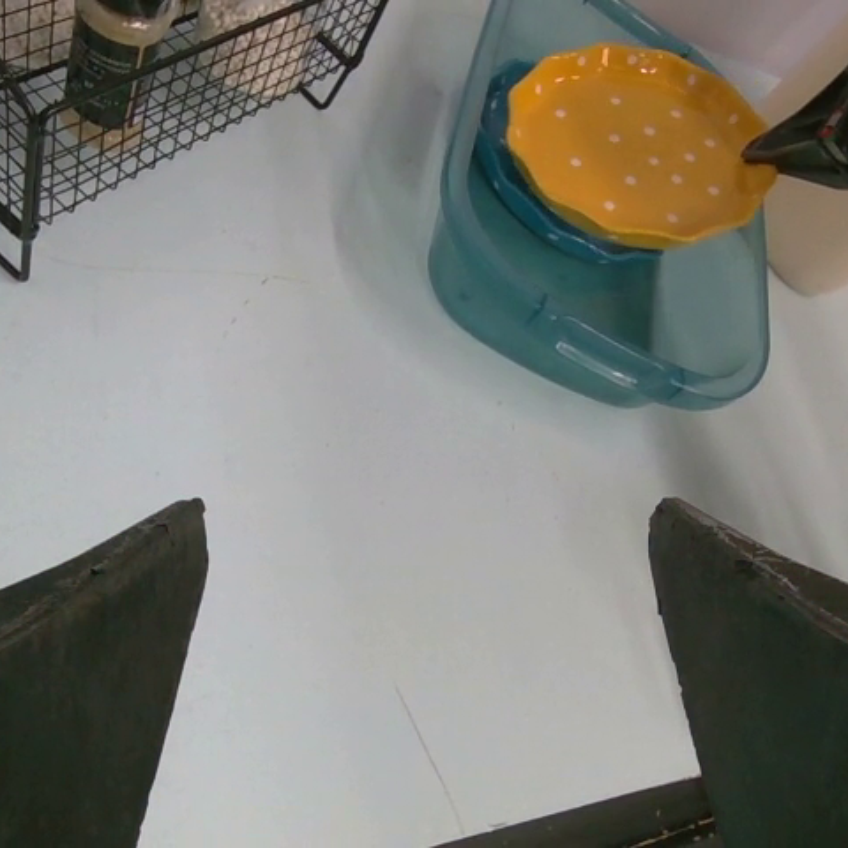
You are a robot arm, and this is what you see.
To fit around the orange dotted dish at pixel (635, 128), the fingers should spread 0.190 m.
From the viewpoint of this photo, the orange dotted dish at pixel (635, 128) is 0.553 m away.
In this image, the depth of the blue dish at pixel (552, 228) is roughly 0.553 m.
